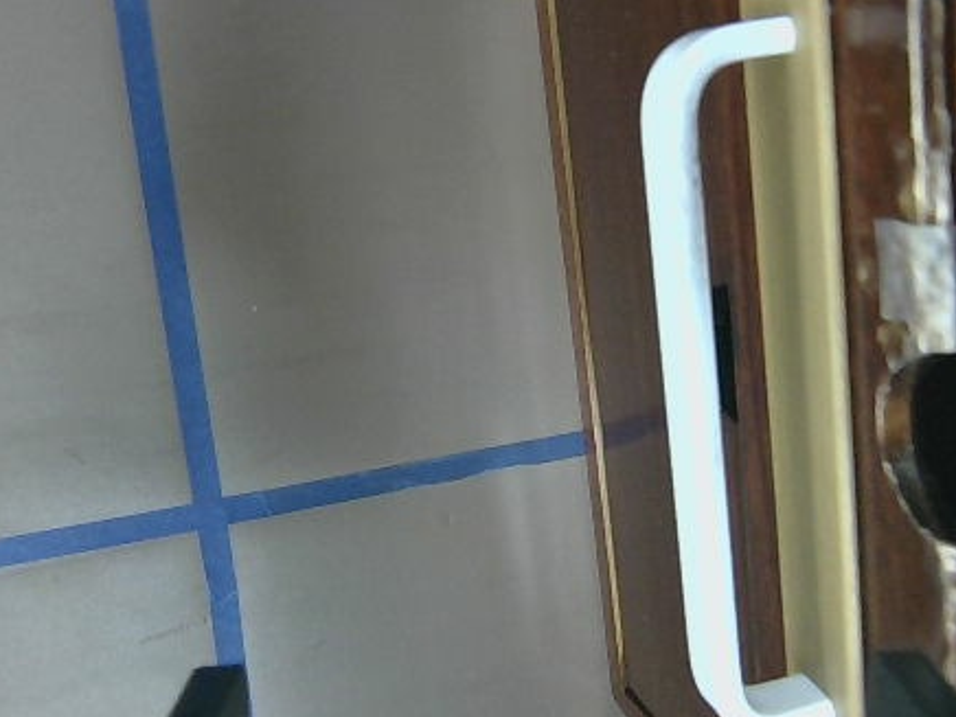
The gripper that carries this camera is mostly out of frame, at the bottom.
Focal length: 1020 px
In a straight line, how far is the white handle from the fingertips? 10.6 cm
